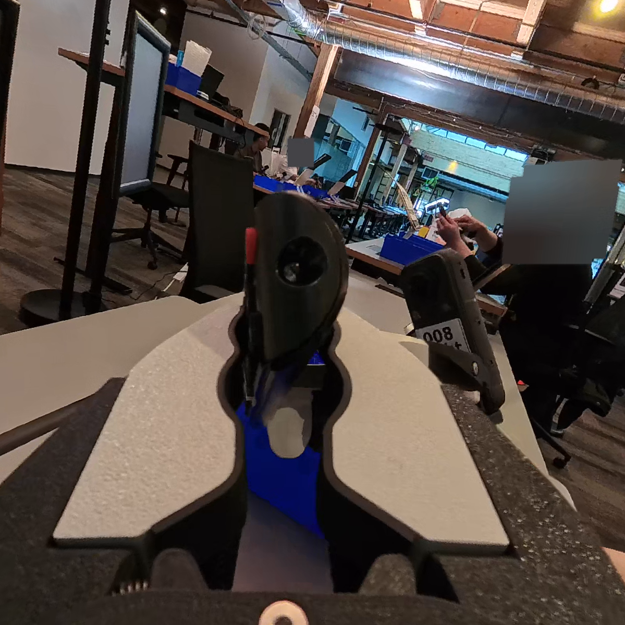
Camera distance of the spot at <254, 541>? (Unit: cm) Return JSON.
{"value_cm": 35.7}
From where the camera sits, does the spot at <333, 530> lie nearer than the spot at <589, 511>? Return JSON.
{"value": true}
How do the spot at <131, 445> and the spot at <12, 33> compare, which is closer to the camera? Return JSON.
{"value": "spot at <131, 445>"}
